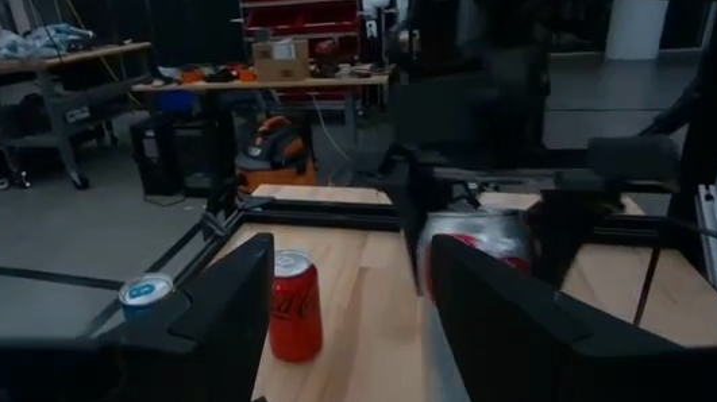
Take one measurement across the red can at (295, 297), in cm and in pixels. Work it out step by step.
Actual size ≈ 12.8 cm
Edges: (295, 251), (295, 362)
Apparent size = 362 - 251 = 111 px
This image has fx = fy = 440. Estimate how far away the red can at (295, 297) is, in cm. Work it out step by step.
Depth = focal length · actual size / apparent size = 440 · 12.8 / 111 = 50.7 cm
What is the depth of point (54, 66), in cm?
310.0
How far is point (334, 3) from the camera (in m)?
3.596
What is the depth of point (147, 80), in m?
3.309
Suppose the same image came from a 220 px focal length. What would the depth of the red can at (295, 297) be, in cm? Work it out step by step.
Depth = focal length · actual size / apparent size = 220 · 12.8 / 111 = 25.4 cm
